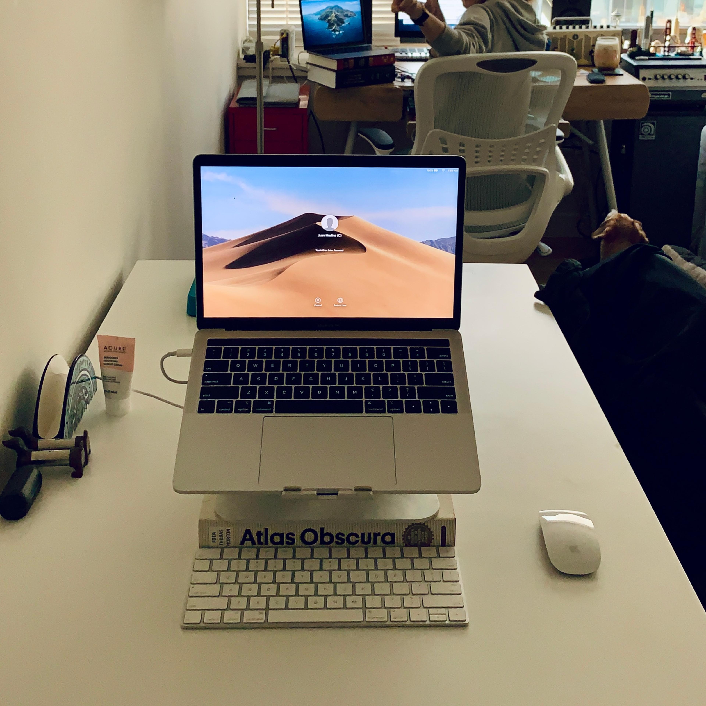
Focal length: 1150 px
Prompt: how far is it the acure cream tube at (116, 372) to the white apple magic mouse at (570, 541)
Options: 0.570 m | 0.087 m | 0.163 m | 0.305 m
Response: 0.570 m

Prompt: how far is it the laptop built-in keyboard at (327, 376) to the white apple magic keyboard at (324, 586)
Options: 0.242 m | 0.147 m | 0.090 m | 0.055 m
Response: 0.242 m

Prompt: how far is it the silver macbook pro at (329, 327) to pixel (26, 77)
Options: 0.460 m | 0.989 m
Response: 0.460 m

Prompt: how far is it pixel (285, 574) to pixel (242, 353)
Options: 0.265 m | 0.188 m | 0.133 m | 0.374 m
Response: 0.265 m

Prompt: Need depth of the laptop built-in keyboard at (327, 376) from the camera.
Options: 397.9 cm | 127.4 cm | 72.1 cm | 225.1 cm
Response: 127.4 cm

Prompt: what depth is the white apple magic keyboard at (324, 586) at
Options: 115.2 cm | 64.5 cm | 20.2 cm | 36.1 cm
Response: 115.2 cm

